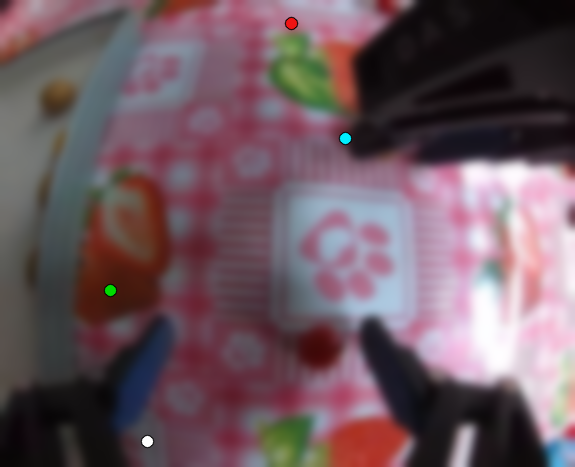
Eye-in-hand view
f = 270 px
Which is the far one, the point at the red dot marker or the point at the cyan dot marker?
The point at the red dot marker.

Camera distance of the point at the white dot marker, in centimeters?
10.1 centimetres.

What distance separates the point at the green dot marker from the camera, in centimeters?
11.9 centimetres.

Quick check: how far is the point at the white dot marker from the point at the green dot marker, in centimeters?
8.6 centimetres.

